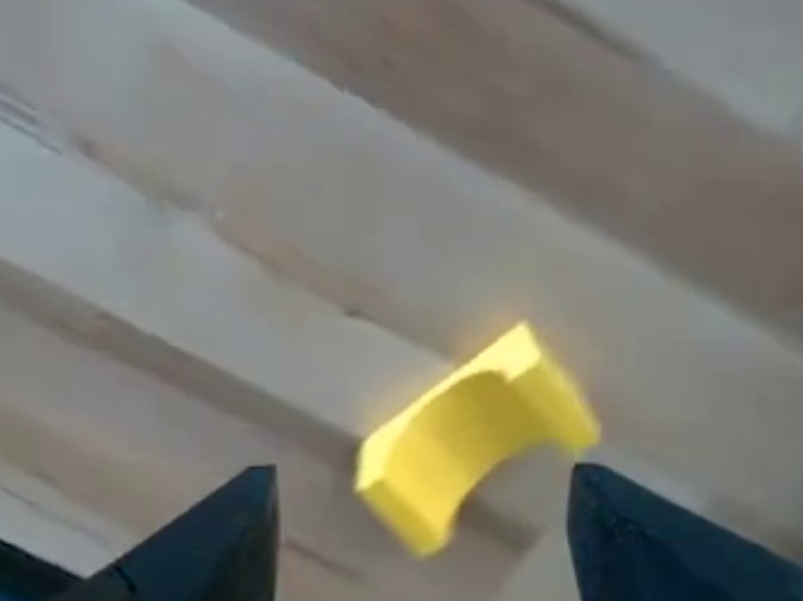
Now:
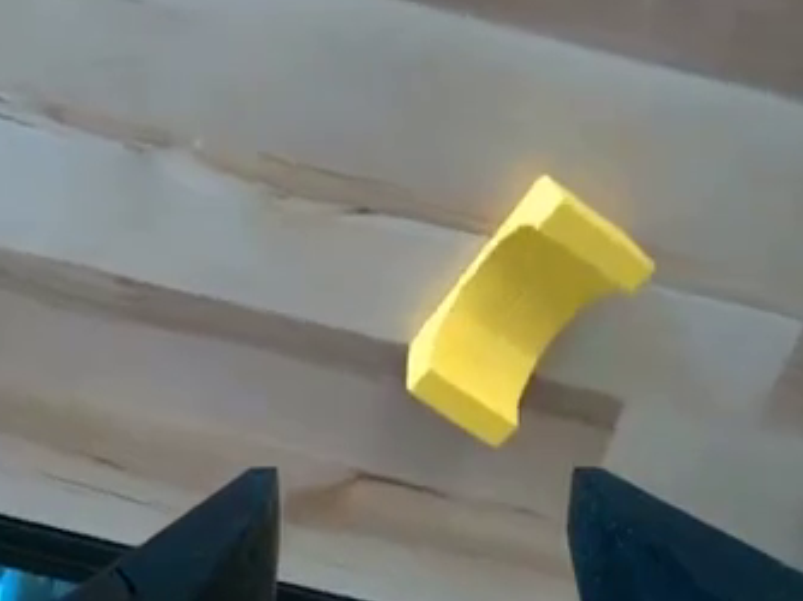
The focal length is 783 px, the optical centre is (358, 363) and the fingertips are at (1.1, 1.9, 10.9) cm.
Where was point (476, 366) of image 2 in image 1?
[423, 481]
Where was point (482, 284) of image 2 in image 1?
[443, 407]
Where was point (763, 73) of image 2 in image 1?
[721, 288]
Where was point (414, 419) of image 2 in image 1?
[353, 512]
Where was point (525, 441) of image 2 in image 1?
[447, 550]
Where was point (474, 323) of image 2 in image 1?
[428, 438]
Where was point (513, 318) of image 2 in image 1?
[462, 438]
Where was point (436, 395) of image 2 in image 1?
[381, 501]
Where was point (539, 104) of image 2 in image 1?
[529, 263]
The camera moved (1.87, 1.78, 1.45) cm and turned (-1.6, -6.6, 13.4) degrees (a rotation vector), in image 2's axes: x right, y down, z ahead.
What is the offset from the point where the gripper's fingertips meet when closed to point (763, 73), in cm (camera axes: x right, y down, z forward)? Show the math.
In image 1: (721, 288)
Lens distortion: small
Without the rotation = (721, 288) rotated by (1.6, 6.6, -13.4) degrees = (806, 162)
Shift in y = 162 - 73 = 89 px
Pixels from centre = 162 - 363 = -201 px
Depth = (focal length · move down - pixels from centre · move ahead) / shift = (783 · 1.78 - (-201) · 1.45) / 89 = (1393.74 - (-291.45)) / 89 = 1685.19 / 89 = 18.9 cm
Right of the camera ≈ 9.9 cm
Down from the camera ≈ -7.1 cm
Offset = (right, down, depth) - fingertips = (9.9, -7.1, 18.9) - (1.1, 1.9, 10.9) = (8.8, -9.0, 8.0) cm
Between the fingers? no
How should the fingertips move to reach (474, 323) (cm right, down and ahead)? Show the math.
In image 1: (428, 438)
Lens distortion: small
Without the rotation = (428, 438) rotated by (1.6, 6.6, -13.4) degrees = (533, 388)
Shift in y = 388 - 323 = 65 px
Pixels from centre = 388 - 363 = 25 px
Depth = (focal length · move down - pixels from centre · move ahead) / shift = (783 · 1.78 - 25 · 1.45) / 65 = (1393.74 - 36.25) / 65 = 1357.49 / 65 = 20.9 cm
Right of the camera = (x - centre x) · depth / focal length = (474 - 358) · 20.9 / 783 = 3.1 cm
Down from the camera = (y - centre y) · depth / focal length = (323 - 363) · 20.9 / 783 = -1.1 cm
Offset = (right, down, depth) - fingertips = (3.1, -1.1, 20.9) - (1.1, 1.9, 10.9) = (2.0, -3.0, 10.0) cm
Between the fingers? no
